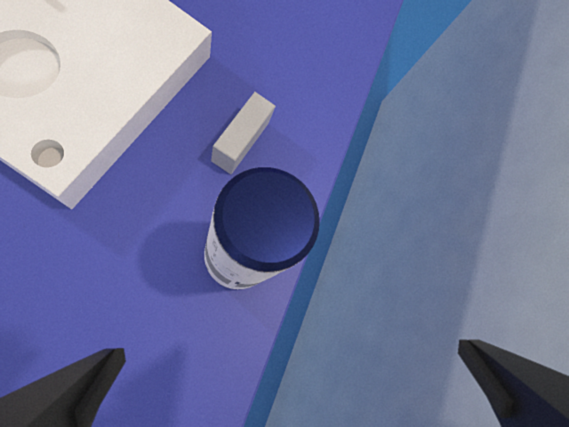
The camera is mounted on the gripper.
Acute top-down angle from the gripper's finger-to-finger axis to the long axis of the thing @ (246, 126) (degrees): 57
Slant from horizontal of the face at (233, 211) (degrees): 0
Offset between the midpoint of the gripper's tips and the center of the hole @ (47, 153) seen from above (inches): 7
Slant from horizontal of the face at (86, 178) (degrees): 90
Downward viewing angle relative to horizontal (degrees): 71
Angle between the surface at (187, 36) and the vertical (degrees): 90
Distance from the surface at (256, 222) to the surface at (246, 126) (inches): 6
